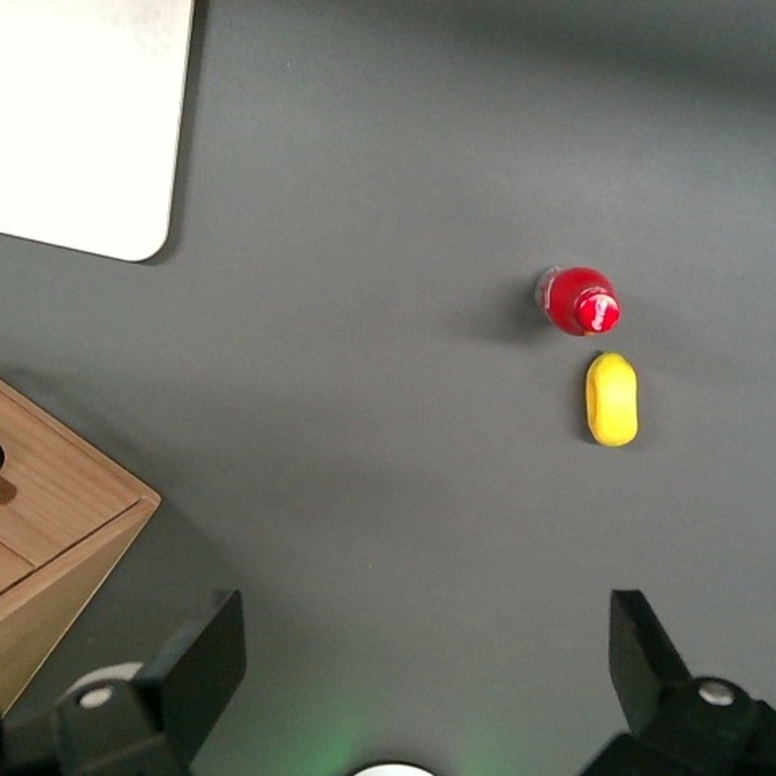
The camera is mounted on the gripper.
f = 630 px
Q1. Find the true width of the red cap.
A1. 2.8 cm

